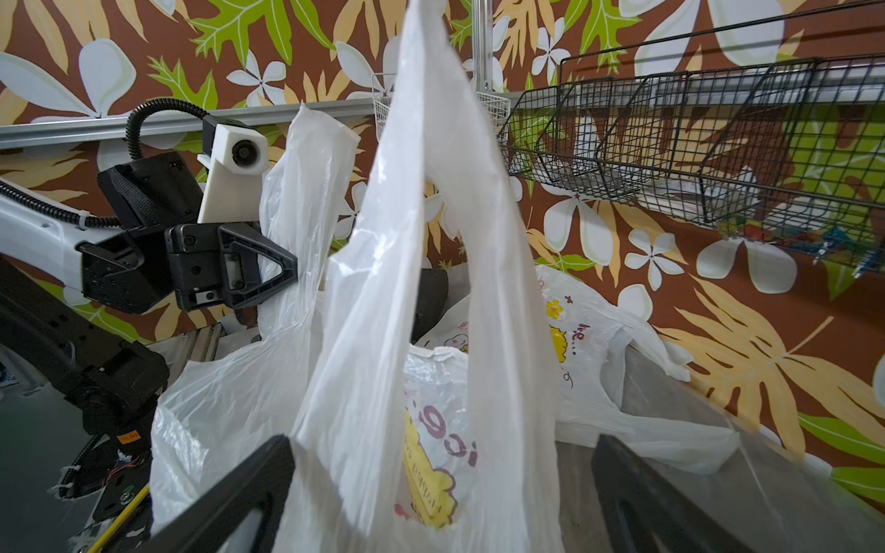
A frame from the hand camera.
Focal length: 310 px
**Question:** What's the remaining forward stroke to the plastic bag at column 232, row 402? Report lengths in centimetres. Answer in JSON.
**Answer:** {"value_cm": 5.7}

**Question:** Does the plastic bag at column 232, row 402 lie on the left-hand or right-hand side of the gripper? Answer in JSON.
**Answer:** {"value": "left"}

